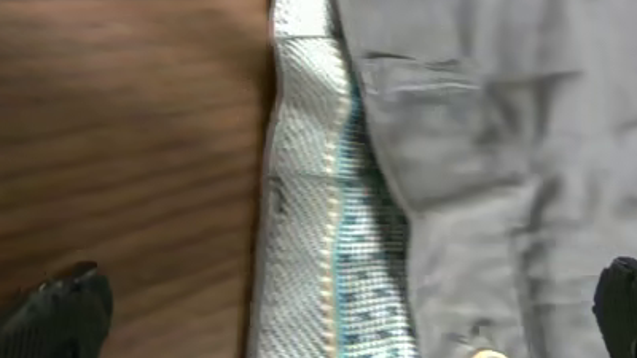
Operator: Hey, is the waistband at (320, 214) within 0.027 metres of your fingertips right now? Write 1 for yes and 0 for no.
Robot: 0
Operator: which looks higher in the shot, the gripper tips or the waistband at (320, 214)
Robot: the waistband at (320, 214)
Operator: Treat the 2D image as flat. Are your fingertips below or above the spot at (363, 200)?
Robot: below
